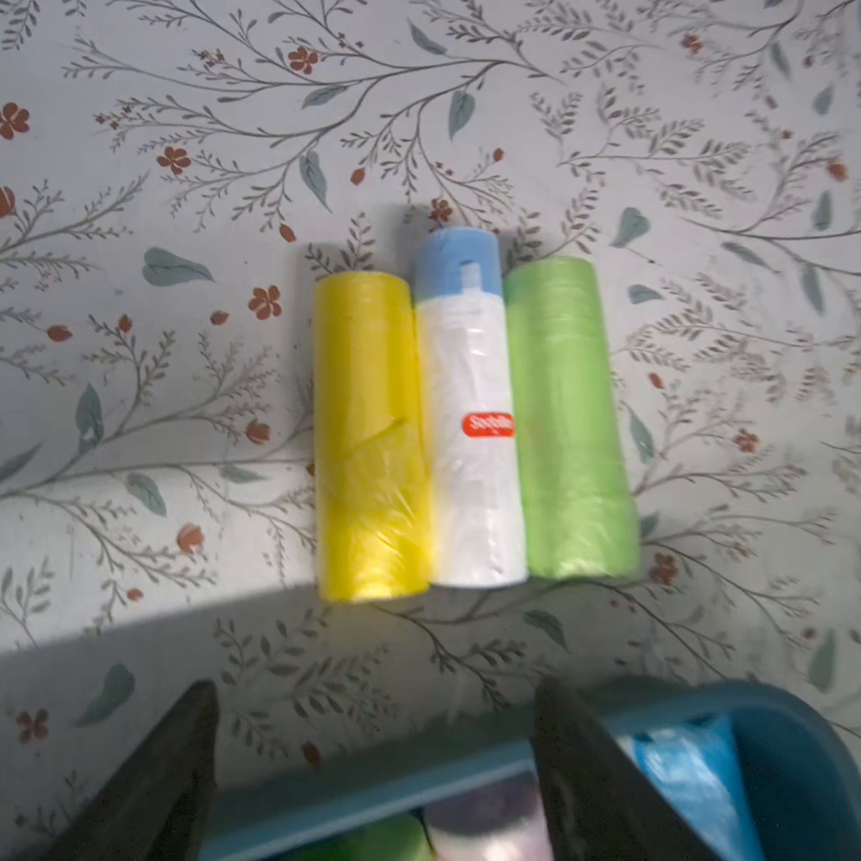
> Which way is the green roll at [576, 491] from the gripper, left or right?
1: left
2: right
2
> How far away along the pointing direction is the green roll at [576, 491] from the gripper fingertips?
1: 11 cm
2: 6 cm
1
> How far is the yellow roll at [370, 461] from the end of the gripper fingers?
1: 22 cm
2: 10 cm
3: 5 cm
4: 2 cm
2
